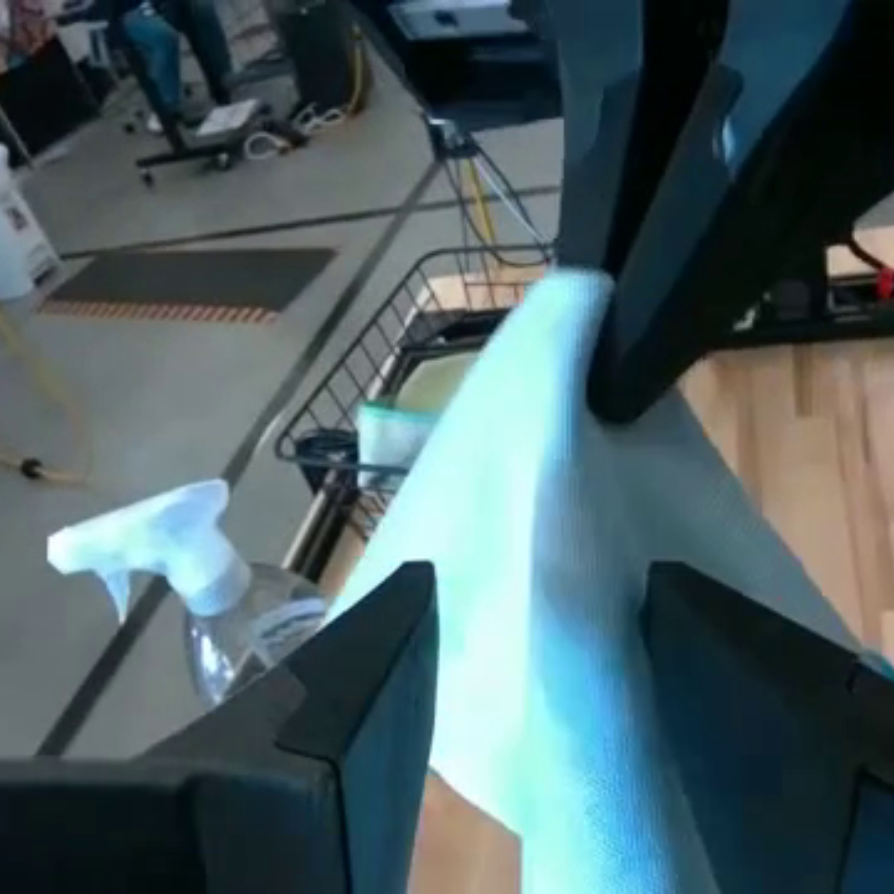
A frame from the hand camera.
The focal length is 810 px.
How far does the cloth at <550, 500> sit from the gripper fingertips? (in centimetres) 1.4
